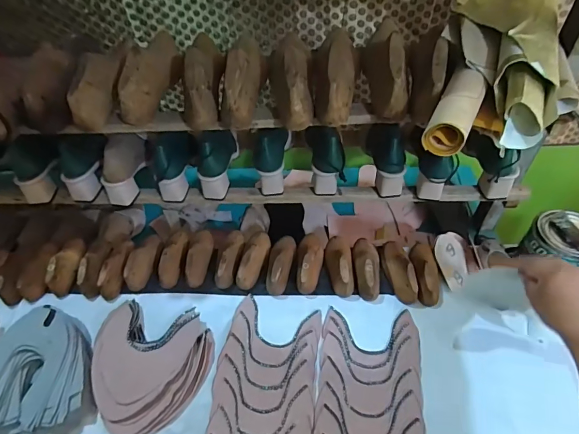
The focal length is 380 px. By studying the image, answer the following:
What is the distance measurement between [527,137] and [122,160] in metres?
0.678

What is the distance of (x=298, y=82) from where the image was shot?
1.858 ft

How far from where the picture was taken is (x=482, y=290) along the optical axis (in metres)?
0.701

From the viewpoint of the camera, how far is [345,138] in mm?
855

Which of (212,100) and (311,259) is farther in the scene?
(311,259)

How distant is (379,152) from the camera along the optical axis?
0.724 meters

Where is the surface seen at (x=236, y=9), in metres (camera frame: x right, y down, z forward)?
(-0.113, -0.446, 0.822)

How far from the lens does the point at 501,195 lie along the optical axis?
730 millimetres

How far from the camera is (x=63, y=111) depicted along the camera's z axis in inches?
25.16

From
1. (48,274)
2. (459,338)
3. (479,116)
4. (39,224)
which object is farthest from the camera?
(39,224)

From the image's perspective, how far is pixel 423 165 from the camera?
0.698 m

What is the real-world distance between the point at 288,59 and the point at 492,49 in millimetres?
294

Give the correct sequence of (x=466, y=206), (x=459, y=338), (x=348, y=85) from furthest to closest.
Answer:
(x=466, y=206) → (x=459, y=338) → (x=348, y=85)

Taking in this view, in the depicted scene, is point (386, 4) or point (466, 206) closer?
point (386, 4)

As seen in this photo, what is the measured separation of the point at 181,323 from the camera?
0.710 meters

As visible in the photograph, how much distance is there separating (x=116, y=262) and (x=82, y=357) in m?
0.190

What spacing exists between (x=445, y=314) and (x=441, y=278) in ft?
0.232

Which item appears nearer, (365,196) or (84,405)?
(84,405)

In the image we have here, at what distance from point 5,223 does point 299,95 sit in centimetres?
80.8

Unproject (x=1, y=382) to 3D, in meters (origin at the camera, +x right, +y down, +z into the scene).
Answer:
(-0.480, 0.275, 0.637)

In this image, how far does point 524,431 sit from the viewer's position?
59.6 cm

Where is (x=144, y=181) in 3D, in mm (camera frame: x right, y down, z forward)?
(-319, -77, 842)

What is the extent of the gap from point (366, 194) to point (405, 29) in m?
0.381
